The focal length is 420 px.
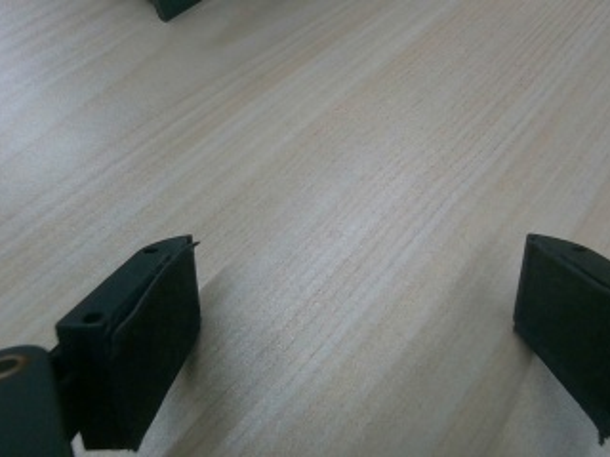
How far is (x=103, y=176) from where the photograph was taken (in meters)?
0.13

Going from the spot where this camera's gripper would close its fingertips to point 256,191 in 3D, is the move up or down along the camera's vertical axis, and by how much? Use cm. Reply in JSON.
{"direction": "up", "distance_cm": 1.9}

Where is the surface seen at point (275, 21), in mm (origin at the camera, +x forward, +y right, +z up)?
(163, -11, 82)

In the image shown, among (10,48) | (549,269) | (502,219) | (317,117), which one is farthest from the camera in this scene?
(10,48)

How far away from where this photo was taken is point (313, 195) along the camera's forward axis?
0.12 m

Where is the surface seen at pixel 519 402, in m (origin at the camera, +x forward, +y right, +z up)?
(0.093, 0.050, -0.041)

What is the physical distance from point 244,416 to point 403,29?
5.75 inches

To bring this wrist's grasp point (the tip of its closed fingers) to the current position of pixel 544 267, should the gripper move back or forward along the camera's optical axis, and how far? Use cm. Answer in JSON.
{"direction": "back", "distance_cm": 3.3}

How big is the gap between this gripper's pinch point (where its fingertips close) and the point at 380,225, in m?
0.01

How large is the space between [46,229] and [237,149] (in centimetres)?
5.9

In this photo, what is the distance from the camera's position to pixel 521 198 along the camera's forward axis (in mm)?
120

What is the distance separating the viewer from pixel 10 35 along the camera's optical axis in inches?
6.46

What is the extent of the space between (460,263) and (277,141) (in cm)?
6.7

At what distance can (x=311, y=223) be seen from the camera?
0.388 feet

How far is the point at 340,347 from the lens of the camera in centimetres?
10.1

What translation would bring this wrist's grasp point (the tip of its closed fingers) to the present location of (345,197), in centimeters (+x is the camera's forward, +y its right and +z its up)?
(0.9, -0.3, 1.7)

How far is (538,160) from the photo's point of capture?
0.13 meters

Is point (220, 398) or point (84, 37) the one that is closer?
point (220, 398)

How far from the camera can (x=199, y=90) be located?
0.479 feet

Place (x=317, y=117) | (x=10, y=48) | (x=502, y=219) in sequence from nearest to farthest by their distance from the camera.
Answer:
(x=502, y=219) < (x=317, y=117) < (x=10, y=48)

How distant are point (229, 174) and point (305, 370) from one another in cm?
6.3

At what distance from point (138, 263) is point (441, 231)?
3.15 inches

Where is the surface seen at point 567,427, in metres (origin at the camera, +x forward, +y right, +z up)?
(0.090, 0.059, -0.045)

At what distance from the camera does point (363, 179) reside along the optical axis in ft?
0.41

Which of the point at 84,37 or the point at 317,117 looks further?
the point at 84,37

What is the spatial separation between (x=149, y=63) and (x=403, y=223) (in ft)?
0.36

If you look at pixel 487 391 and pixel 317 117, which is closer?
pixel 487 391
